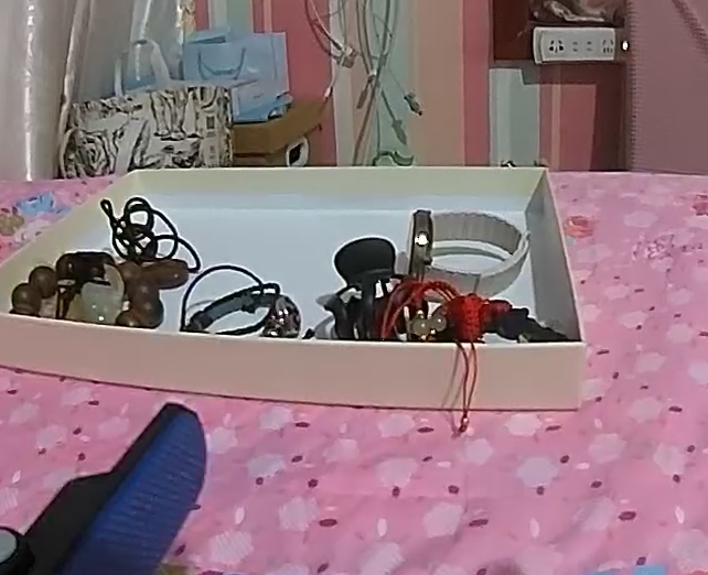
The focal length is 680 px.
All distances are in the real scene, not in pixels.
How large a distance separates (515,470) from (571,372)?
50 millimetres

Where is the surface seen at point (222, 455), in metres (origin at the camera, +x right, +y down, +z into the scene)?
(-0.056, 0.069, 0.273)

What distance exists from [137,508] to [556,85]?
1193mm

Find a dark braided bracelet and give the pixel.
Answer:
(235, 310)

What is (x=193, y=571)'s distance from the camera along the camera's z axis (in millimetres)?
214

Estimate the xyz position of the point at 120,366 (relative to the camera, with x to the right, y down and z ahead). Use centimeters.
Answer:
(-11.4, 4.0, 31.6)

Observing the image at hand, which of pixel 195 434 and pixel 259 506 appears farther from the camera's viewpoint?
pixel 259 506

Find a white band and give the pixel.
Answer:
(478, 241)

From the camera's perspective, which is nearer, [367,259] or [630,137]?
[367,259]

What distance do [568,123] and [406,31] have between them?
34.3 centimetres

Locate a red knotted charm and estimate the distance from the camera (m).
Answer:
(450,310), 0.312 m

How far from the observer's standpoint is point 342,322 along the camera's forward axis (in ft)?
1.094

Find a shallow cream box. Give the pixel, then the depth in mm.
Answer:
(280, 357), 292 mm

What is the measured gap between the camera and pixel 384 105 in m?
1.217

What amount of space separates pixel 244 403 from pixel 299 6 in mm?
1047

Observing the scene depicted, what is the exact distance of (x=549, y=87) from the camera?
1.148m

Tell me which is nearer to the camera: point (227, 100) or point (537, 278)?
point (537, 278)

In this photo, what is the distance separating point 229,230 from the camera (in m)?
0.492

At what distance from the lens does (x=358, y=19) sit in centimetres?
116.9

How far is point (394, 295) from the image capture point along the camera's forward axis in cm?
31.6

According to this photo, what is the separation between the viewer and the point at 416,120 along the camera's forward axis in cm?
121.8

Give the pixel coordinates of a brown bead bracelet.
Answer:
[92,292]
